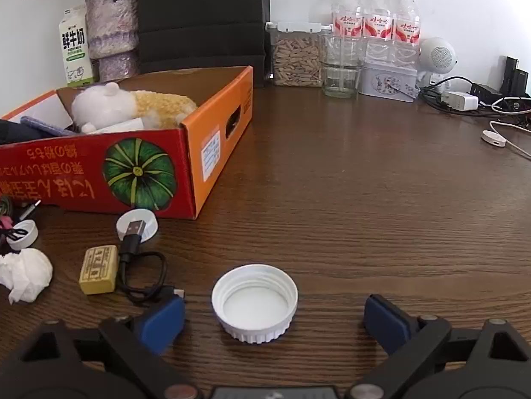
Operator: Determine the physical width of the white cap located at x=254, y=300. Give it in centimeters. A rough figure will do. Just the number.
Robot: 4
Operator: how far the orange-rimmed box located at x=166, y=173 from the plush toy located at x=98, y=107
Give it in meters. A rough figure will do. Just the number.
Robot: 0.13
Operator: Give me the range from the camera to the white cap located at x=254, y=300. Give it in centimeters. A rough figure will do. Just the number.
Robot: 15
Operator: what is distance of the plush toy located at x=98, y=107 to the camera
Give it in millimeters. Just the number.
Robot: 252
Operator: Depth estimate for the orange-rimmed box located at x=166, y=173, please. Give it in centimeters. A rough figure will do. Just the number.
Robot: 20
